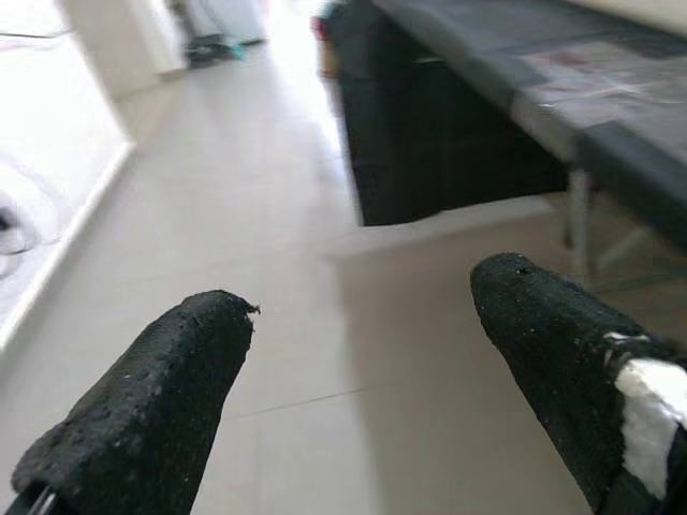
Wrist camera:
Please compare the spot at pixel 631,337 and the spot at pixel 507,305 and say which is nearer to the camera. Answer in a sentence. The closer one is the spot at pixel 631,337.
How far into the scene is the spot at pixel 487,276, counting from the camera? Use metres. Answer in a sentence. I'd say 0.096 m.
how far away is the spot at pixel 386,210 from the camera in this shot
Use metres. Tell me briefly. Around 1.014 m.
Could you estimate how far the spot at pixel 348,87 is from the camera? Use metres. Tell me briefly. Looks like 0.857 m.
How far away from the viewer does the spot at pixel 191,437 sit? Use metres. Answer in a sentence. The camera is 0.071 m from the spot at pixel 191,437.
